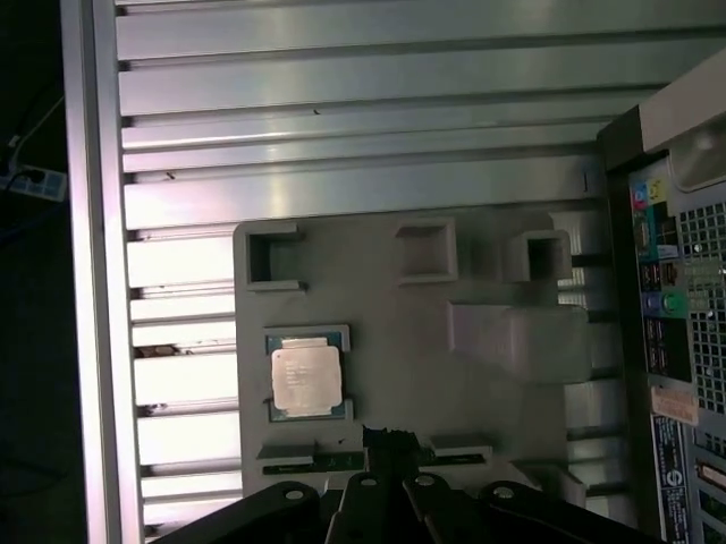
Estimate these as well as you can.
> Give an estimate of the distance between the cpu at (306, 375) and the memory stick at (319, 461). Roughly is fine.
about 6 cm
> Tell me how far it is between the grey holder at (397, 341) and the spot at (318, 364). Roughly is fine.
about 6 cm
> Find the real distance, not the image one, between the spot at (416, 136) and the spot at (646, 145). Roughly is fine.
about 14 cm
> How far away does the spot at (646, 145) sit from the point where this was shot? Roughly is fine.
about 26 cm
